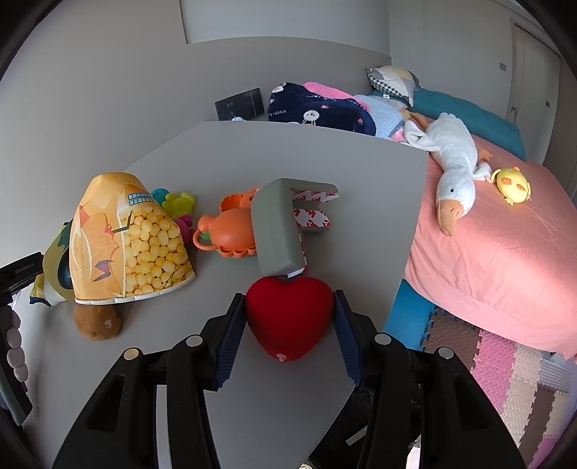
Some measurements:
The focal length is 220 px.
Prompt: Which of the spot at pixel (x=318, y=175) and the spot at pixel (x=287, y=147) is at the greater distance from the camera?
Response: the spot at pixel (x=287, y=147)

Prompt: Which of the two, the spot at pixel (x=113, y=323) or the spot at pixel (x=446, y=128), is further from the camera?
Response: the spot at pixel (x=446, y=128)

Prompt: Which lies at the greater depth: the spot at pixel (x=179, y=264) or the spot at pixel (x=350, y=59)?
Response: the spot at pixel (x=350, y=59)

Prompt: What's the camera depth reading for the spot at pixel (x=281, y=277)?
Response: 13 cm

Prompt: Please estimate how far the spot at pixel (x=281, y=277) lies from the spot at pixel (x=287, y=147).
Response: 21 cm

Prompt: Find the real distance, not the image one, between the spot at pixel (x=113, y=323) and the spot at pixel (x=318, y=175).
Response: 23 cm

